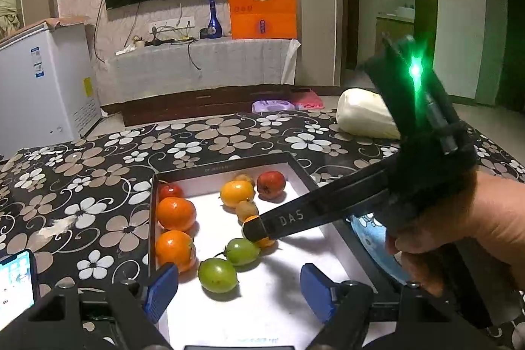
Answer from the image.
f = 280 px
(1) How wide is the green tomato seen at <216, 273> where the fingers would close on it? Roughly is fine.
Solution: Approximately 3 cm.
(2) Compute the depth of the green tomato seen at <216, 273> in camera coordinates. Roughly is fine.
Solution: I'd say 23 cm.
